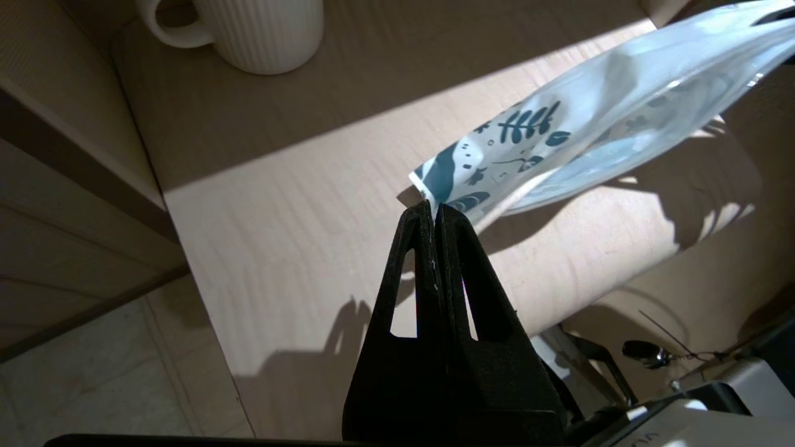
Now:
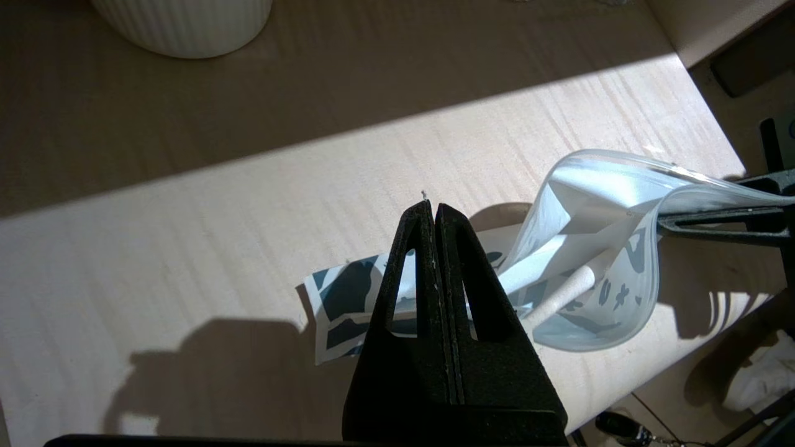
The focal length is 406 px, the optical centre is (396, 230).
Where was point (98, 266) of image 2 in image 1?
[237, 210]
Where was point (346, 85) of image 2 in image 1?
[379, 79]
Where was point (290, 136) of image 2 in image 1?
[344, 119]
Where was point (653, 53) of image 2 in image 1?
[626, 21]
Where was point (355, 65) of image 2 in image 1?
[384, 64]
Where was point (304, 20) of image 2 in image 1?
[346, 37]
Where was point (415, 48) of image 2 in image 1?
[427, 45]
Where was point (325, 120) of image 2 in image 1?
[367, 105]
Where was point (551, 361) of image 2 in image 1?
[543, 261]
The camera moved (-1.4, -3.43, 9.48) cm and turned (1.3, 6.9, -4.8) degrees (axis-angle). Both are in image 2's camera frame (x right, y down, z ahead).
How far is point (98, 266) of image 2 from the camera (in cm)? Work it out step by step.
Match in image 1: (237, 210)
Lens distortion: small
Without the rotation = (237, 210) rotated by (-1.3, -6.9, 4.8) degrees = (180, 202)
Disparity in x = 180 - 98 = 82 px
Pixels from centre = 180 - 396 = -216 px
Depth = (focal length * move right - pixels from centre * move ahead) / disparity = (406 * (-1.4) - (-216) * 9.48) / 82 = (-568.4 - (-2047.68)) / 82 = 1479.28 / 82 = 18.0 cm
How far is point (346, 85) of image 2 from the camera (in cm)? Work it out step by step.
Match in image 1: (379, 79)
Lens distortion: small
Without the rotation = (379, 79) rotated by (-1.3, -6.9, 4.8) degrees = (342, 85)
Disparity in x = 342 - 346 = -4 px, too small to triangulate
Depth: about 23.2 cm
